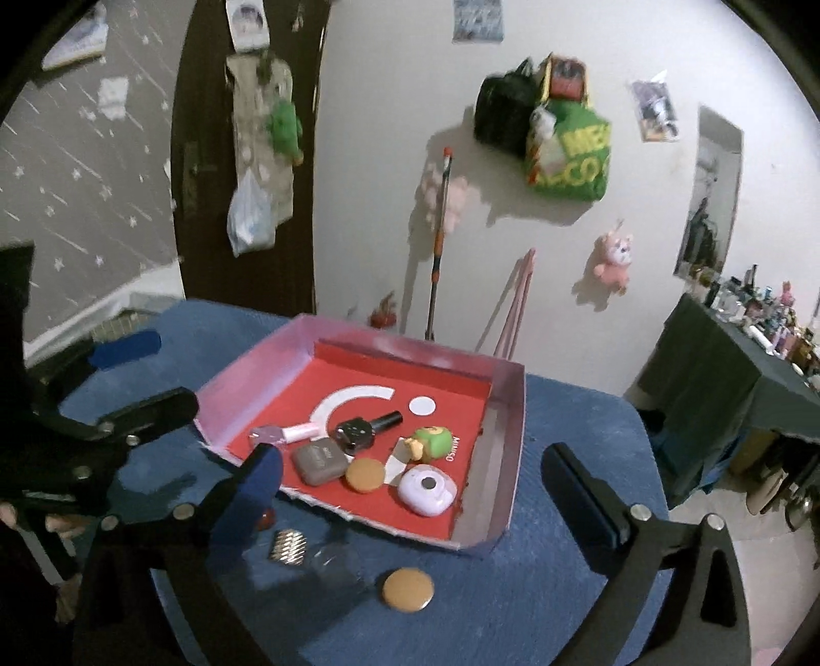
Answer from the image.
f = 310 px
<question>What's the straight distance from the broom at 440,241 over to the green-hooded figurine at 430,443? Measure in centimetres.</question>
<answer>about 105 centimetres</answer>
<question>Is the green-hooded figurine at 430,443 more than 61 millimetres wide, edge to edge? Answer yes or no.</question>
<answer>no</answer>
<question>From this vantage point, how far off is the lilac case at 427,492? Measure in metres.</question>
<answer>about 0.26 metres</answer>
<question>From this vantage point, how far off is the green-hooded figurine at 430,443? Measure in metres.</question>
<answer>about 0.29 metres</answer>
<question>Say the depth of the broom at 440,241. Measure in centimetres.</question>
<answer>about 119 centimetres</answer>
